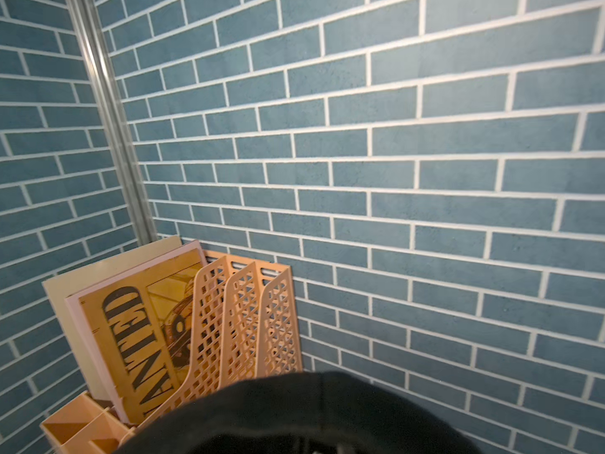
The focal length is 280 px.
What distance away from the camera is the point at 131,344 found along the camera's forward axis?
0.500 m

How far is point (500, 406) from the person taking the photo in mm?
407

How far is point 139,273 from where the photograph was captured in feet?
1.696

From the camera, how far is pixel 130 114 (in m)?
0.625

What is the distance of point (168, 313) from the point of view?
1.815 ft

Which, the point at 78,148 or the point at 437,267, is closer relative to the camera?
the point at 437,267

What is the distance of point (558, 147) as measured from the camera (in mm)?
286

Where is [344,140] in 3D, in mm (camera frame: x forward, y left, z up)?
(403, -62, 115)

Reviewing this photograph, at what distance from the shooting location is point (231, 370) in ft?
1.937

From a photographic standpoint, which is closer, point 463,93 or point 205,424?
point 205,424

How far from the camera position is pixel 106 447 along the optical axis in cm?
50.3

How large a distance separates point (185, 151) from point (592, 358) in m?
0.704

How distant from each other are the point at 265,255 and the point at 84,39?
0.533 meters

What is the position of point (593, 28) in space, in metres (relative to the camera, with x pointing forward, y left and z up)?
(0.250, -0.270, 0.172)

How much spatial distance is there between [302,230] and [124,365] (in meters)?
0.369

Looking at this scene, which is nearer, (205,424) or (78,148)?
(205,424)

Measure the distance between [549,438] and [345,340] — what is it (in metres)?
0.314

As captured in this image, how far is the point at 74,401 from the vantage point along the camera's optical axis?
537mm

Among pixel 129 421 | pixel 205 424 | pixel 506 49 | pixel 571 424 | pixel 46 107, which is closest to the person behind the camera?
pixel 205 424

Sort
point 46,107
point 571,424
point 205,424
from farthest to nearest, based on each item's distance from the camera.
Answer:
1. point 46,107
2. point 571,424
3. point 205,424

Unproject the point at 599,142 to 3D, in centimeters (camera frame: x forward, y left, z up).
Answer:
(27.0, -29.9, 7.9)

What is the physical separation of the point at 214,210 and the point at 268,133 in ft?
0.689

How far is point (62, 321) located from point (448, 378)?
2.203 feet
